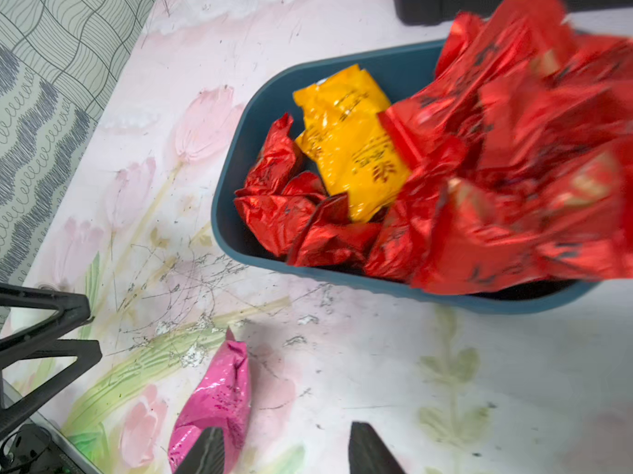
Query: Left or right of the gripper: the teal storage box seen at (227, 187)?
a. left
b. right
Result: a
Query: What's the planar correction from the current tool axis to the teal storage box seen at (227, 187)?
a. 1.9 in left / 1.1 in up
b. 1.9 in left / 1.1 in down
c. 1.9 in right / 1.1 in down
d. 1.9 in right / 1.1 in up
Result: a
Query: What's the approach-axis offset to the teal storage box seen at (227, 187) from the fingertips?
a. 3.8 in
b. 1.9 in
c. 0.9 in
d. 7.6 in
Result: d
